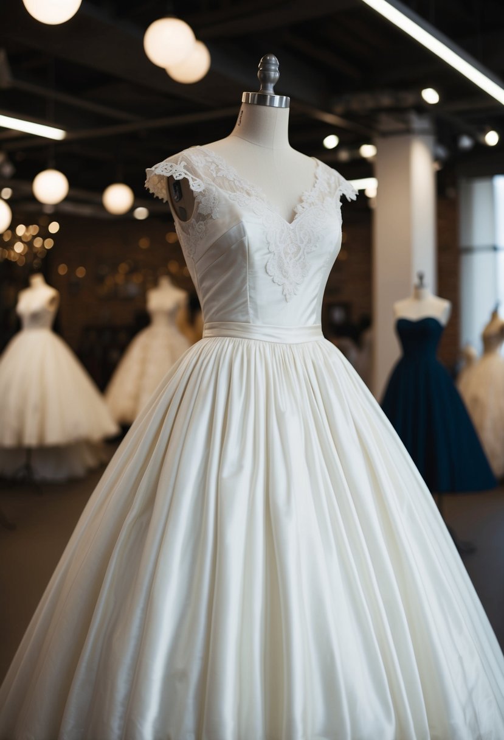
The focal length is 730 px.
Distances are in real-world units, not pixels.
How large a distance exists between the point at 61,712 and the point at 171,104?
6.54 m

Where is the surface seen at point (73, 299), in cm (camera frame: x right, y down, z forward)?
(-309, -121, 1263)

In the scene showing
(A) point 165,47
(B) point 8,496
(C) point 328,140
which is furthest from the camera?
(C) point 328,140

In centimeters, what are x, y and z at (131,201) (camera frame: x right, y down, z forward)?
(-111, -155, 674)

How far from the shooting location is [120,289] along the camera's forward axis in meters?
12.3

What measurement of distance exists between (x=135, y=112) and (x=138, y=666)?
631cm

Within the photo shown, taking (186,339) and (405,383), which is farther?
(186,339)

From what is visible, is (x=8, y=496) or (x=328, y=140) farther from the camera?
(x=328, y=140)

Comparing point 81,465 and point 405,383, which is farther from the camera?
point 81,465

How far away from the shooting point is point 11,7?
173 inches

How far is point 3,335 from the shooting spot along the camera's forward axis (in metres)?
11.1

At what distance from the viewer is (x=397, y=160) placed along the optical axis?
685cm

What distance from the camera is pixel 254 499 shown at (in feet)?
5.65

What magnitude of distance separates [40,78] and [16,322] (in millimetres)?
5506

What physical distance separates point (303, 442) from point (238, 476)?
20 centimetres

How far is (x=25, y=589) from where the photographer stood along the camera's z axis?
348cm

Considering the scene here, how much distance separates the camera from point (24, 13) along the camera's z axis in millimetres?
4379

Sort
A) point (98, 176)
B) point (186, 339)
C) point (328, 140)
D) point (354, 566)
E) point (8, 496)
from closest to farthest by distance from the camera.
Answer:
point (354, 566) → point (8, 496) → point (328, 140) → point (186, 339) → point (98, 176)

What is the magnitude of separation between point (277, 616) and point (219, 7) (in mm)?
4758

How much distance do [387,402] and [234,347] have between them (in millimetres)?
2455

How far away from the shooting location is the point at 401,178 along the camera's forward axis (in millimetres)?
6809

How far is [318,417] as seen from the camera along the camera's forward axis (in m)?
1.89

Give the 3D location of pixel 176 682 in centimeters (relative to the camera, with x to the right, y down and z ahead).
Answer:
(-16, 68, 158)
